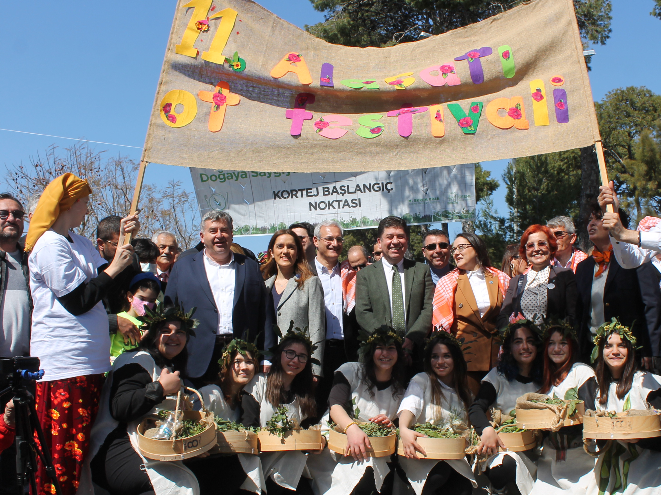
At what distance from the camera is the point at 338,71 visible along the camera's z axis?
17.9ft

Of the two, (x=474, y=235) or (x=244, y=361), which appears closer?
(x=244, y=361)

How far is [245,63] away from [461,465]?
3.26m

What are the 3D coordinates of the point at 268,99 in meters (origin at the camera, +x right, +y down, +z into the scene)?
(-0.46, -1.12, 5.42)

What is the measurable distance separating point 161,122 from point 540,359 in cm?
315

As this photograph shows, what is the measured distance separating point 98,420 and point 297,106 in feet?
8.68

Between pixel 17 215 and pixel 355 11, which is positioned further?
pixel 355 11

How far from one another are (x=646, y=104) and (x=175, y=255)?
33.7m

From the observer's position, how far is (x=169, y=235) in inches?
289

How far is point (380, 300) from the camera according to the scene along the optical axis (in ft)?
18.5

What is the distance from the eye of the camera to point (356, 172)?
6194mm

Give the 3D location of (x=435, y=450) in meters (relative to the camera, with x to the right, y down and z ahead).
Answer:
(0.65, 1.25, 4.31)

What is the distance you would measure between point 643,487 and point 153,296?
3950 mm

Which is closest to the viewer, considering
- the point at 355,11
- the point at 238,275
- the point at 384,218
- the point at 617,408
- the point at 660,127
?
the point at 617,408

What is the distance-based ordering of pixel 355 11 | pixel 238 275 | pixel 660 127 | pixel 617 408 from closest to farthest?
pixel 617 408 < pixel 238 275 < pixel 355 11 < pixel 660 127

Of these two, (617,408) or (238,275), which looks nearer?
(617,408)

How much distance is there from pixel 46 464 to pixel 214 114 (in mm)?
2756

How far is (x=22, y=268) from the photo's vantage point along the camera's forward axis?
15.7ft

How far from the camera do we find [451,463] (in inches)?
175

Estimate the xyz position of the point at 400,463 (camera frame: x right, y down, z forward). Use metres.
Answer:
(0.46, 1.41, 4.58)

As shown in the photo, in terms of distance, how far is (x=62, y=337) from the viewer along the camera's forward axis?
4099 millimetres

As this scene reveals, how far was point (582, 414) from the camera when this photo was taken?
4289mm

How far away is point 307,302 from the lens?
18.0 feet
